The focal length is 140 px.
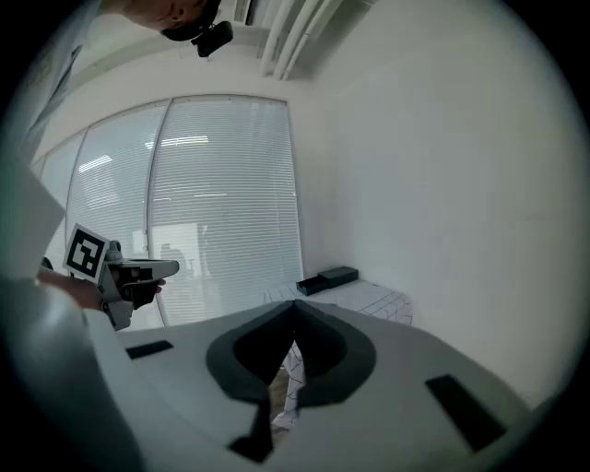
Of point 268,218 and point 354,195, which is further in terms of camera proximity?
point 268,218

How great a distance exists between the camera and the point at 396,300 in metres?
0.530

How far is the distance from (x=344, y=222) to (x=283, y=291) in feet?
2.063

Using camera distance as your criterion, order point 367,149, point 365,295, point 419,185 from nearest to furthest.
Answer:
point 419,185 < point 365,295 < point 367,149

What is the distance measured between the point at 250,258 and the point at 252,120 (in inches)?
43.12

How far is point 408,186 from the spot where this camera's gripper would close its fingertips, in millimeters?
722

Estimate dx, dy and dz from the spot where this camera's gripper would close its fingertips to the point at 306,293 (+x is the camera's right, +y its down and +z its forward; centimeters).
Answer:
(6.9, 27.4, 61.7)

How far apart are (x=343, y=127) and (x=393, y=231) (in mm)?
805

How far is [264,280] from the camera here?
91.2 centimetres

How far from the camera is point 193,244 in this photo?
30.34 inches

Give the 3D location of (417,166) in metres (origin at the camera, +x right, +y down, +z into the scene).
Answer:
(0.538, -0.298, 0.462)

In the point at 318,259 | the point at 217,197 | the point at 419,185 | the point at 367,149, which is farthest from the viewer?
the point at 318,259

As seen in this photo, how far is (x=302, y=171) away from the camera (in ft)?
3.318

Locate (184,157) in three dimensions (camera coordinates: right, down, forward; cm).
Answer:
(-78.1, -54.3, 75.8)

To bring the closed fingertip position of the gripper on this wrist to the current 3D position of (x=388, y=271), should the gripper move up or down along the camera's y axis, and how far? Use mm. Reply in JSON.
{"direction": "down", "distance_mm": 149}

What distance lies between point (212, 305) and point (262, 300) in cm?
34.0

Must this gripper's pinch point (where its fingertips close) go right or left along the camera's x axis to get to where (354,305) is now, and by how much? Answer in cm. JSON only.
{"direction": "right", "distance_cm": 27.6}

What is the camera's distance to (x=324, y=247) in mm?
1041

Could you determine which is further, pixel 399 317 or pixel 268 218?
pixel 268 218

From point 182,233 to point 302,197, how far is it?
855 millimetres

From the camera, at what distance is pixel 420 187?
0.465 metres

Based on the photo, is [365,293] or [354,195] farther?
[354,195]

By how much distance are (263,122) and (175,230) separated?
1056mm

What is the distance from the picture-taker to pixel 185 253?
0.752 meters

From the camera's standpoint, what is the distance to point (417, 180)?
0.475 m

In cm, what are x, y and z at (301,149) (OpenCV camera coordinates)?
(5.4, -67.6, 102.0)

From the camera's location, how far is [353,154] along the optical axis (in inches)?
31.74
